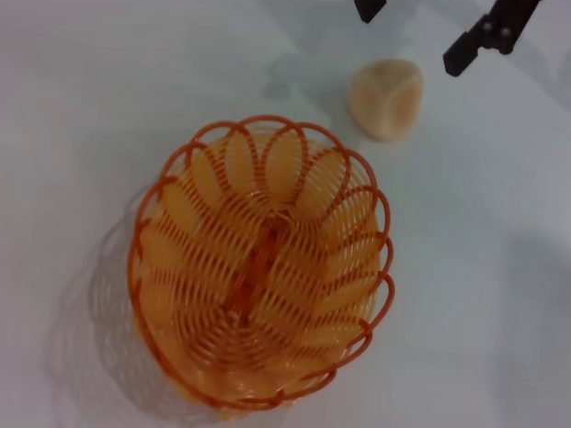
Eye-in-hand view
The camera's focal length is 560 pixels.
(1) What's the distance to the basket located at [259, 270] from the camera position?
A) 16 cm B) 31 cm
Solution: B
(2) What's the distance to pixel [31, 63] from the camera position?
A) 52 cm B) 25 cm C) 36 cm
Solution: C
(3) What's the distance to pixel [207, 10] from the camera position?
A) 18 cm B) 29 cm C) 45 cm D) 70 cm
Solution: C
(4) What's the distance to pixel [211, 380] from the camera position?
A) 54 cm B) 27 cm
Solution: B
